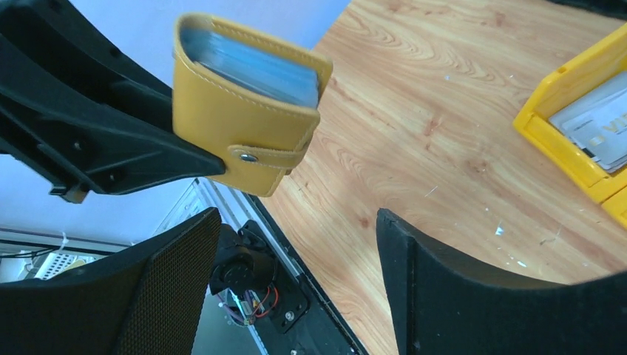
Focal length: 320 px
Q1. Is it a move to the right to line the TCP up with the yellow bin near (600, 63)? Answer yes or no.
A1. Yes

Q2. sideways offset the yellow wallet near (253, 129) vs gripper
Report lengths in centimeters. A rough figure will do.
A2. Left 2 cm

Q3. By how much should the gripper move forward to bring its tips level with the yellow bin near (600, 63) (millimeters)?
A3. 214 mm

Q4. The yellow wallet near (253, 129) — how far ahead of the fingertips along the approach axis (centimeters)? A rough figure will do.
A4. 3 cm

